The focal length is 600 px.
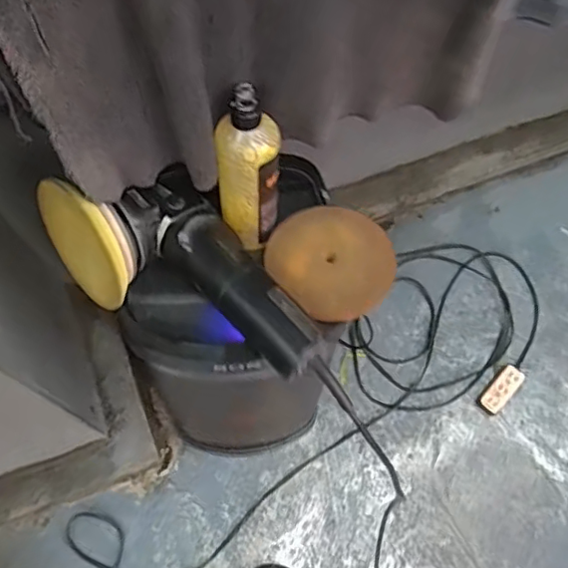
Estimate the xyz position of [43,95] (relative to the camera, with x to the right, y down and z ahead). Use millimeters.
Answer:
(-181, -142, 448)

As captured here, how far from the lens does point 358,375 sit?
1.201 meters

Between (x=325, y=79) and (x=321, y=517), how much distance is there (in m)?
0.825

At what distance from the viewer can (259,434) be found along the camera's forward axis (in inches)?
41.36

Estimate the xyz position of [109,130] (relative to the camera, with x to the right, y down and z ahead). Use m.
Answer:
(-0.151, -0.133, 0.516)

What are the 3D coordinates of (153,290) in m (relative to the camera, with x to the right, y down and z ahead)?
(-0.149, 0.007, 0.684)

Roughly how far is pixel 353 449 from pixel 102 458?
0.466 metres

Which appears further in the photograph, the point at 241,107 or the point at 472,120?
the point at 472,120

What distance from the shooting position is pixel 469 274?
1272mm

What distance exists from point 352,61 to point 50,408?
69.4cm

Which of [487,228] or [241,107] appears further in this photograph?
[487,228]

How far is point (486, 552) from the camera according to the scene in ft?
3.555

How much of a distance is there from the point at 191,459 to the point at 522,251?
2.681 feet

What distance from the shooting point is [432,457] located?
3.752 feet

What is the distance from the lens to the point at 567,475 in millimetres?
1142

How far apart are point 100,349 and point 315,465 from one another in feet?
1.550

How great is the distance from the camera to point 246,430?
1.025m

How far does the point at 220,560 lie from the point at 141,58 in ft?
2.921

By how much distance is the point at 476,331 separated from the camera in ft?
4.036

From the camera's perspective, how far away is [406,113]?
1170mm

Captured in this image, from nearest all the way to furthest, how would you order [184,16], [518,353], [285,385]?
[184,16]
[285,385]
[518,353]

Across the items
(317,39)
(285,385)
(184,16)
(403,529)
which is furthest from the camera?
(403,529)

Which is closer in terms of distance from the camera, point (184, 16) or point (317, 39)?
point (184, 16)
